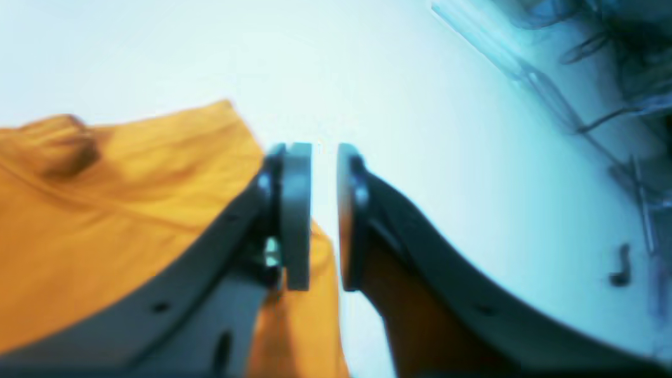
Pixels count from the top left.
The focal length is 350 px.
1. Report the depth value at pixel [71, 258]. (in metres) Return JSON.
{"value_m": 0.161}
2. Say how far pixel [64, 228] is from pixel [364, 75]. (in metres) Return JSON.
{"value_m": 0.264}
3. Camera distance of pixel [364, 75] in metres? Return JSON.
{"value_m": 0.330}
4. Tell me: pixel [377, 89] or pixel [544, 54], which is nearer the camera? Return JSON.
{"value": "pixel [377, 89]"}
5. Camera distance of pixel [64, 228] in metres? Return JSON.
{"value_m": 0.162}
